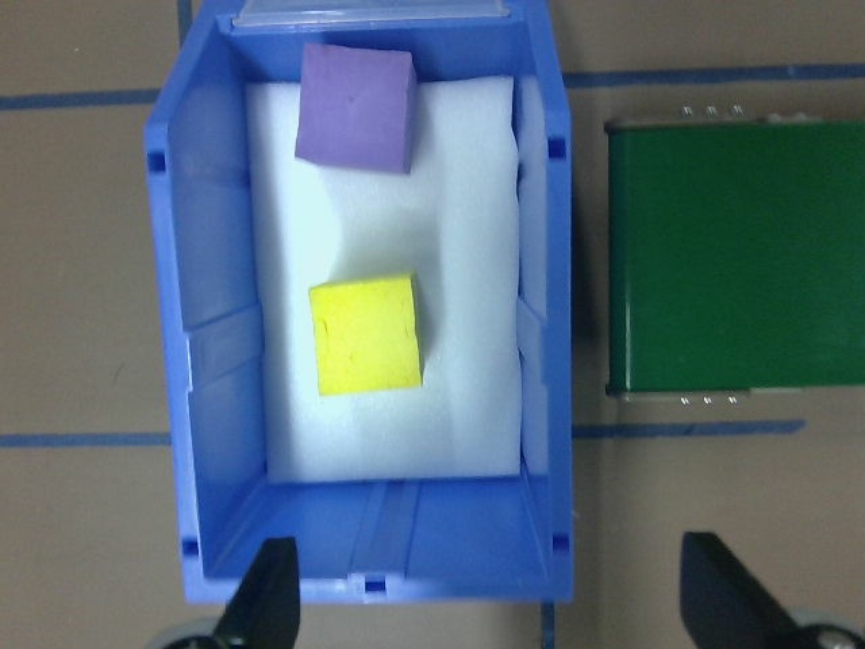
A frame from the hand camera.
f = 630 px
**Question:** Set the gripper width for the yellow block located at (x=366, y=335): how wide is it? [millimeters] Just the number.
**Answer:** 58

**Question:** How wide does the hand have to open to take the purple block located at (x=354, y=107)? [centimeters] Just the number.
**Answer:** 6.5

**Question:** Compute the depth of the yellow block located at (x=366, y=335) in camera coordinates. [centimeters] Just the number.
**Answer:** 35.3

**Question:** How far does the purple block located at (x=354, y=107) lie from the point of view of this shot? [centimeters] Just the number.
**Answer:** 35.8

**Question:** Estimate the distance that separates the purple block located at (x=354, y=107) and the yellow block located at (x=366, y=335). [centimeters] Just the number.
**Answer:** 13.1

